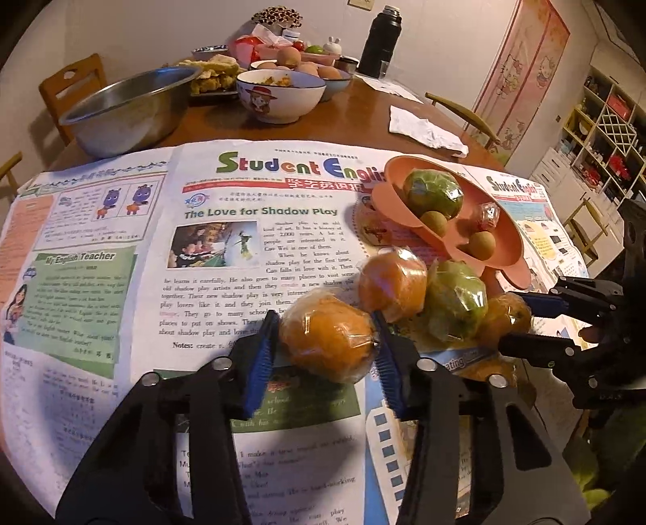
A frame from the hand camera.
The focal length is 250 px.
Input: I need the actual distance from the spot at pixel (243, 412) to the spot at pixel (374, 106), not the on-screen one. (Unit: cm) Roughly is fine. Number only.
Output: 51
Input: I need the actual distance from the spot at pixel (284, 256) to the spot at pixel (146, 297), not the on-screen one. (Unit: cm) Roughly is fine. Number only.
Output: 9
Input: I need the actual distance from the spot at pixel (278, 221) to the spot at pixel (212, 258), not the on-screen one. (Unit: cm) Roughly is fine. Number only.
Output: 5
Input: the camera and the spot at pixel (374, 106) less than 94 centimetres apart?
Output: yes
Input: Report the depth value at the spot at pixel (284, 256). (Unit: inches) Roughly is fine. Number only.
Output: 6
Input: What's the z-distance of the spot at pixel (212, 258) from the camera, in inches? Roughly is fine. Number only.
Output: 6
